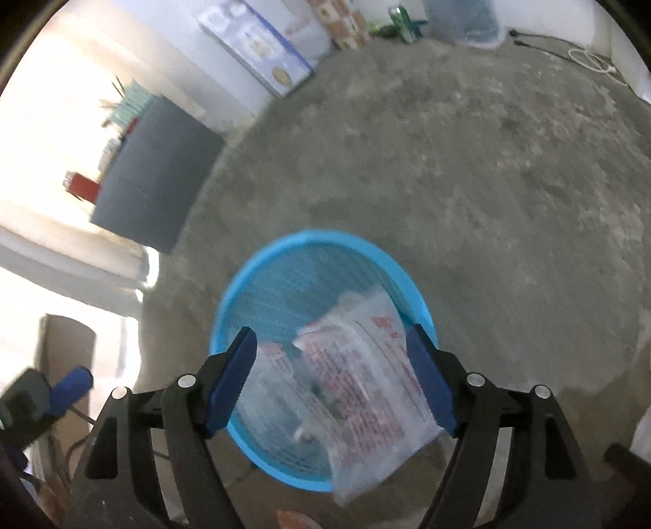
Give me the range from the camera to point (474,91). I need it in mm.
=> ~437 millimetres
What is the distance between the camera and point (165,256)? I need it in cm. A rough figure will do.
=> ~94 centimetres
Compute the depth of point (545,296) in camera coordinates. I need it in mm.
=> ~288 millimetres
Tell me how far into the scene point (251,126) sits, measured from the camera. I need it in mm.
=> ~894 millimetres
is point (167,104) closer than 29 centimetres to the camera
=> no
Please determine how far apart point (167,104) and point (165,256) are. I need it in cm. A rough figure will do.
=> ~65 centimetres
